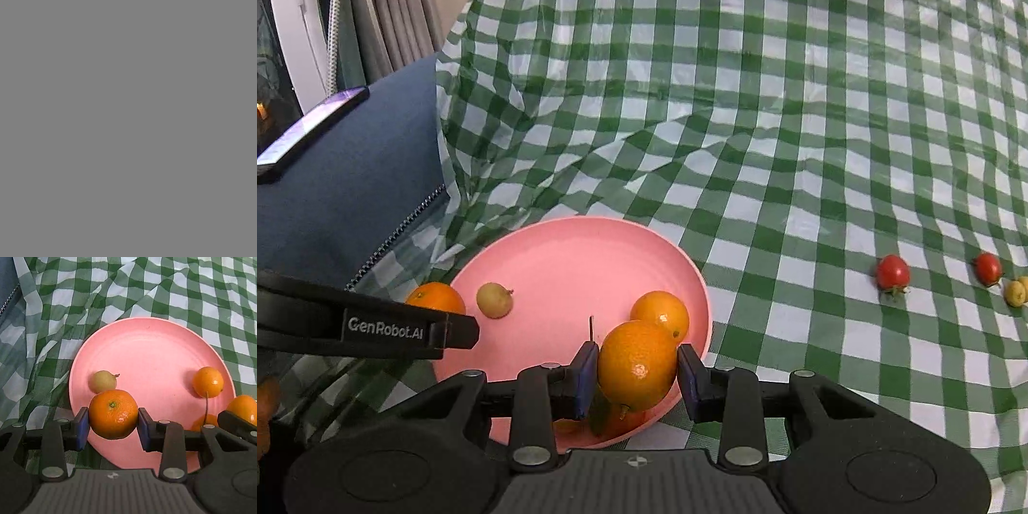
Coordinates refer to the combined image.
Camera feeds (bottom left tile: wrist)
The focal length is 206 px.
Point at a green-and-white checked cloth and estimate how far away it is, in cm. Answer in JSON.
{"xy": [175, 260], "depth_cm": 39.1}
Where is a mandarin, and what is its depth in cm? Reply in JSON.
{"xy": [113, 413], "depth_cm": 13.3}
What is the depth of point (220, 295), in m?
0.356
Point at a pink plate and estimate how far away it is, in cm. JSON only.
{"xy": [147, 352], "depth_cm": 26.4}
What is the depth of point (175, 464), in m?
0.063
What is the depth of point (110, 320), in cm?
29.0
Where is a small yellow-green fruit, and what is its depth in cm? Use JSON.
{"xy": [104, 381], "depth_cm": 21.5}
